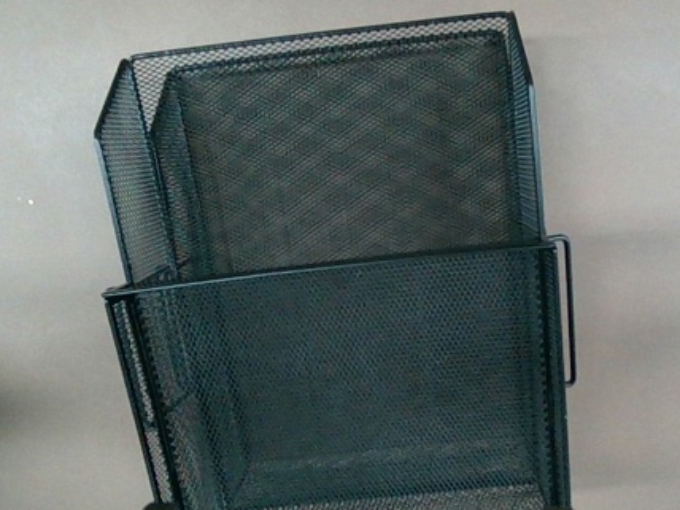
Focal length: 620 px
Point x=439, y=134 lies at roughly 0.461 m from the camera.
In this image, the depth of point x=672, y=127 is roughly 0.439 m.
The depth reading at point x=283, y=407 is 0.504 m.
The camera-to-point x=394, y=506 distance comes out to 0.430 m.
